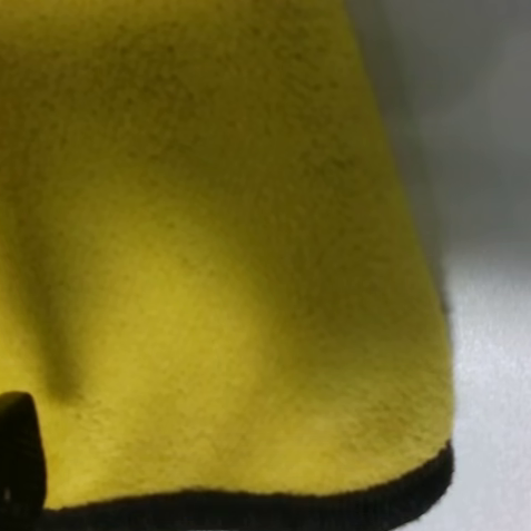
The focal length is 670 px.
To line the gripper up with the towel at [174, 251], it should move 2.5 cm left and 3.1 cm up.
Ignoring sideways offset, the towel is ahead of the fingertips along the gripper's axis by 1.4 cm.
